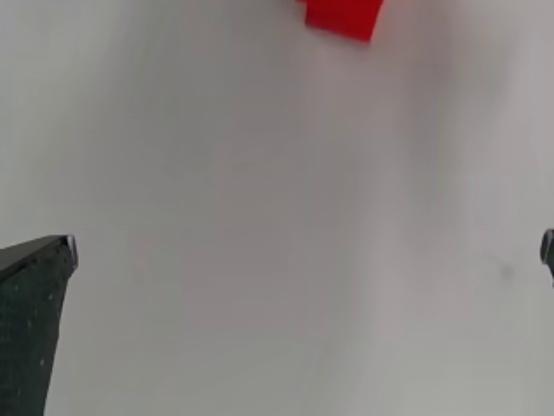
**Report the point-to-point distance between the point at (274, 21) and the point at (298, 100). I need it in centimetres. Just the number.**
2.7

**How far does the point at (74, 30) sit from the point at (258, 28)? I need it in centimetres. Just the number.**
5.5

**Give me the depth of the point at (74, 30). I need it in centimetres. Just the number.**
20.4

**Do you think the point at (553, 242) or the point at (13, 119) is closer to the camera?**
point at (553, 242)

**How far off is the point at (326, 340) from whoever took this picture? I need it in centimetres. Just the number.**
17.5

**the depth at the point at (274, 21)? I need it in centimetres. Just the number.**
20.5

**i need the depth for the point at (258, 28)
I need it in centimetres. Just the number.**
20.5

